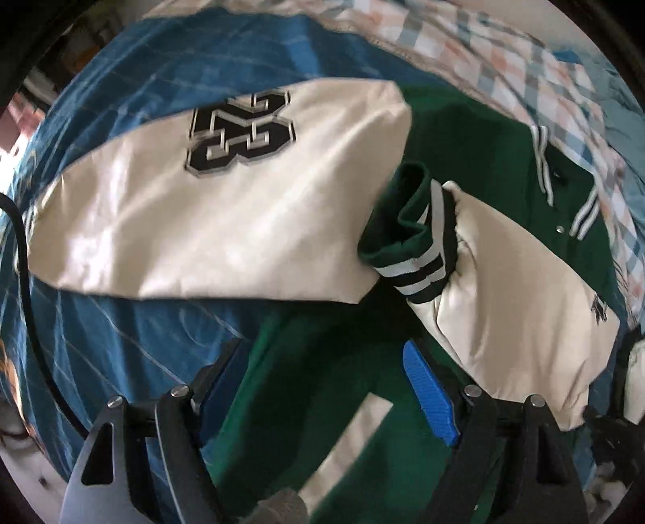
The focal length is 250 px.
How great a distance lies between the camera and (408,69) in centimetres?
17.6

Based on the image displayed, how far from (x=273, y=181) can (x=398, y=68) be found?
187 mm

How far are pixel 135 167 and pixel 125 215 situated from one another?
0.138 feet

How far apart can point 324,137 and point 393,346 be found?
0.447 ft

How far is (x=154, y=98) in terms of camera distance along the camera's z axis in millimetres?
154

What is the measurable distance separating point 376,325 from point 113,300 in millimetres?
182

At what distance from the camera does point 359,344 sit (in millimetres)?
134

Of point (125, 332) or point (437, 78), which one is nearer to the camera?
point (125, 332)

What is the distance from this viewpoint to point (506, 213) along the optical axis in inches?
6.08

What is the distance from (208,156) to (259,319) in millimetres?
120

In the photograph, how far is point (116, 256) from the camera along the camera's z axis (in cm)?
12.8

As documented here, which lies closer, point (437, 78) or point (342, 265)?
point (342, 265)

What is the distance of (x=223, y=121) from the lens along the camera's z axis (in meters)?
0.155

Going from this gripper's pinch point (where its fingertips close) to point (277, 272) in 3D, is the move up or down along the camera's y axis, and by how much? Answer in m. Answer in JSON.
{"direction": "up", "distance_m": 0.034}

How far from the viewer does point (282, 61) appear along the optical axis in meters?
0.173

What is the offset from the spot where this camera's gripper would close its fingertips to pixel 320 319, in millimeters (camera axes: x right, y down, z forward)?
(-2, -9, 1)

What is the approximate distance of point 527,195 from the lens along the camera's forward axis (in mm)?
160

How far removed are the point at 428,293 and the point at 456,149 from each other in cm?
12.2

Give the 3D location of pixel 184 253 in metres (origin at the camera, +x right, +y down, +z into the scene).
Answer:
(-0.085, -0.011, 0.134)

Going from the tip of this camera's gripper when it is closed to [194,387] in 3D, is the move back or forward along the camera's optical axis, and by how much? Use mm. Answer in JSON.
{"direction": "back", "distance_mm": 62}

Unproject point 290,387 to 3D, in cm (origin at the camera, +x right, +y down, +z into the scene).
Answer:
(-1.8, 6.3, 12.3)

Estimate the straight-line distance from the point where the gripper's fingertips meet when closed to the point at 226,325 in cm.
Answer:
5.6

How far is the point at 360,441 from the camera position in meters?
0.121

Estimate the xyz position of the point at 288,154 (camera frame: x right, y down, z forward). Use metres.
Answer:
(-0.023, -0.075, 0.146)
